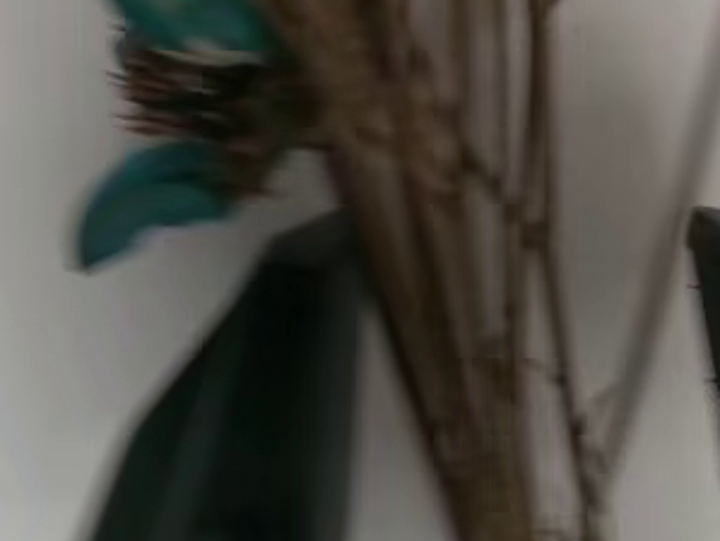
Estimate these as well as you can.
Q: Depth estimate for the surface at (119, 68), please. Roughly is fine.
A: Approximately 106 mm
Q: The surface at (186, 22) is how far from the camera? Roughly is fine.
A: Approximately 96 mm
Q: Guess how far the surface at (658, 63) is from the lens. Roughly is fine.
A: Approximately 117 mm
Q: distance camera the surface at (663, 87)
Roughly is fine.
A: Approximately 117 mm
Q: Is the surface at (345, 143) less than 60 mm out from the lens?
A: No
